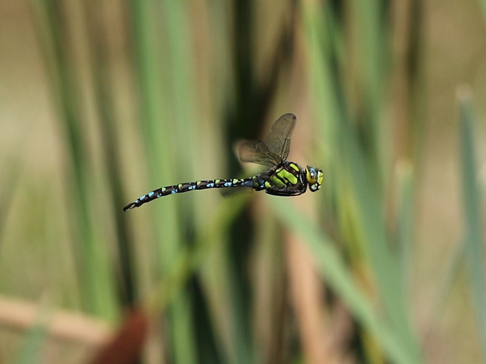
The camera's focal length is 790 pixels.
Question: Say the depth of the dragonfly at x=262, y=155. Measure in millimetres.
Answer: 272 millimetres

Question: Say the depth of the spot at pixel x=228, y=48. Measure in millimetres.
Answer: 375 millimetres

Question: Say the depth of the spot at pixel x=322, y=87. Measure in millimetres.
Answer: 336 millimetres

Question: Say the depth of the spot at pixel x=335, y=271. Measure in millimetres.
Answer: 320 millimetres

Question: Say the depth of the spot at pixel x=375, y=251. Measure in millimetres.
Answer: 311 millimetres

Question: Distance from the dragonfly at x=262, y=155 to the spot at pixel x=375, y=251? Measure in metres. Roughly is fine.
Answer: 0.07 metres

